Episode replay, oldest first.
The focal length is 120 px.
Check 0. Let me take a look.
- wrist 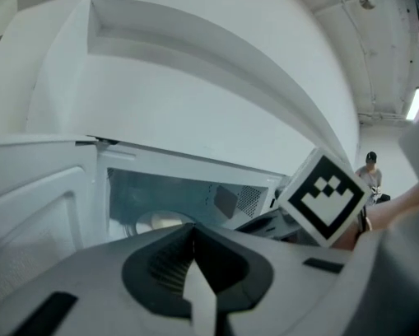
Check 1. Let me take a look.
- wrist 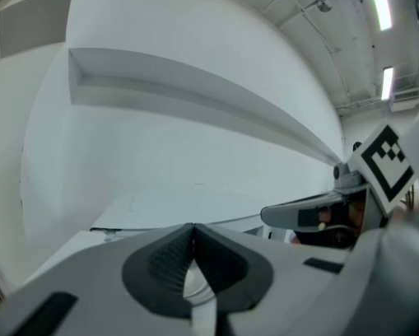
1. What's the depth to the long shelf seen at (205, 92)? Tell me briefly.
About 0.553 m.
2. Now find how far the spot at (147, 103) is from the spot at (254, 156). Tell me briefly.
Around 0.645 m.
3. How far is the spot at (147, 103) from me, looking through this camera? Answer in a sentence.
Its depth is about 0.443 m.
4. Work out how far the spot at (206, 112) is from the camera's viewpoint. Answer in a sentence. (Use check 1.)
It's 0.585 m away.
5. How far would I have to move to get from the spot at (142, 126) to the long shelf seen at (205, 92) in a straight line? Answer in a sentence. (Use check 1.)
It comes to 0.343 m.
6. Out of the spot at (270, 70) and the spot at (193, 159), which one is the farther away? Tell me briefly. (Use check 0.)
Farther: the spot at (270, 70)
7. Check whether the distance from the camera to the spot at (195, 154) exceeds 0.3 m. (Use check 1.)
Yep.
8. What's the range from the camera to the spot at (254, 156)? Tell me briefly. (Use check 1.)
About 0.743 m.
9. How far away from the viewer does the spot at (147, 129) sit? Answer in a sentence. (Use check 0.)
The depth is 0.417 m.
